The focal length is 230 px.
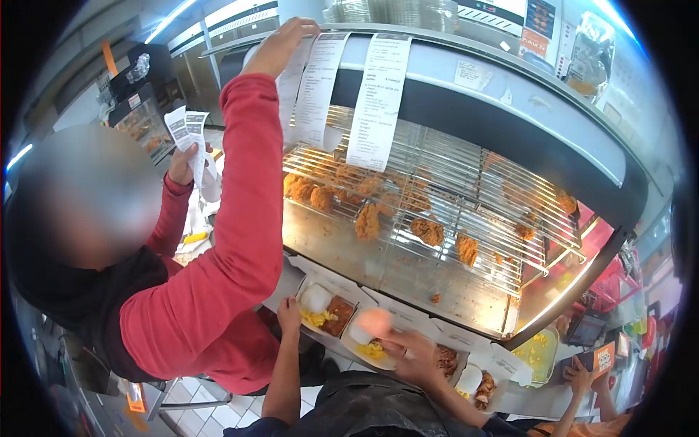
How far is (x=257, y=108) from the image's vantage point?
218 mm

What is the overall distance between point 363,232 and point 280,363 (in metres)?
0.386

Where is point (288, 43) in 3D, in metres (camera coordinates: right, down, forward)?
(-0.076, -0.242, 0.218)

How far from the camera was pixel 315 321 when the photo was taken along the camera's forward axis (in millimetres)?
609

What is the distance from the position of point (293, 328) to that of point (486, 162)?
60.8cm

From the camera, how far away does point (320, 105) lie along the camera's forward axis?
295 mm

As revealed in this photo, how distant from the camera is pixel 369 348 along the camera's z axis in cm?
55.7

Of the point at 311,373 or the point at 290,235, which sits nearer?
the point at 290,235

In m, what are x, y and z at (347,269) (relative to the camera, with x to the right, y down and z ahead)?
(0.004, 0.114, 0.578)

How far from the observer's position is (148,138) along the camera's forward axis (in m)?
1.051

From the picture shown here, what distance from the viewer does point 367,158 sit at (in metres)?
0.298

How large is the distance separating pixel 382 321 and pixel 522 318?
49.0 cm

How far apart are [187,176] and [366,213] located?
1.460 ft

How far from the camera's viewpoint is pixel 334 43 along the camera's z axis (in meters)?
0.256

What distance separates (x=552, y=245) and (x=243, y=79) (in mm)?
719

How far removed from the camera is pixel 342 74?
0.271 m

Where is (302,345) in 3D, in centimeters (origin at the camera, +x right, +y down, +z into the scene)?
(-25.7, 72.3, 119.7)

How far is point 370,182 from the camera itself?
645 mm

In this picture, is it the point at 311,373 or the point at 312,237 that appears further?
the point at 311,373

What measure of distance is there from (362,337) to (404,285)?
7.39 inches
